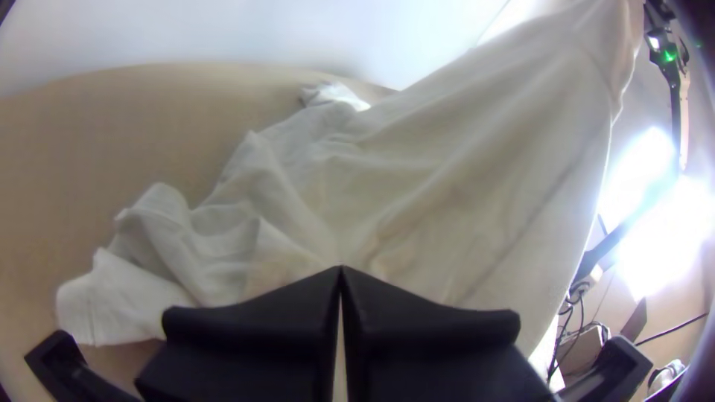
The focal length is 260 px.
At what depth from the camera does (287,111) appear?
1.128ft

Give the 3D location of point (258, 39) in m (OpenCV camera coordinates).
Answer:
(-0.178, -0.368, 0.460)

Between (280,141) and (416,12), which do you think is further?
(416,12)

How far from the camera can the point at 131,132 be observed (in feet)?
0.637

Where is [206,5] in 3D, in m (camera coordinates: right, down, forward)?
(-0.250, -0.377, 0.323)

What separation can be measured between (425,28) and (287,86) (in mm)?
608

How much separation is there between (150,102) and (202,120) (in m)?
0.079

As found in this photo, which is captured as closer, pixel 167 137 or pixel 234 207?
pixel 234 207

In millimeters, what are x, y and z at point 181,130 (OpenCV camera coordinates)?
(-170, -81, 230)

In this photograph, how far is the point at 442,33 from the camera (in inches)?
28.23

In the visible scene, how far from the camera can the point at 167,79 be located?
265mm

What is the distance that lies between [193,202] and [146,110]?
14.7 cm

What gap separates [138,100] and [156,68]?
0.091 m

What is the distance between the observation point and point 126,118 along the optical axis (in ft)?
0.652

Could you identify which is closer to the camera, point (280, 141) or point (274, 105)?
point (280, 141)

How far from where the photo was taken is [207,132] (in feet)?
0.813

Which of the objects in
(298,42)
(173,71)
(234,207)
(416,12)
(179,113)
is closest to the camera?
(234,207)

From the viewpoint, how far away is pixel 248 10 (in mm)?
383

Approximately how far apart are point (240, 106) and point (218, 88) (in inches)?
2.00

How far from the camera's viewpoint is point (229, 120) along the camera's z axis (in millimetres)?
275

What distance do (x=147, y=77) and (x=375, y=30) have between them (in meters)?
0.603

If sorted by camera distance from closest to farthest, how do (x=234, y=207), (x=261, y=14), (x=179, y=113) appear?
(x=234, y=207)
(x=179, y=113)
(x=261, y=14)

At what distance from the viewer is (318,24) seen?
504 mm
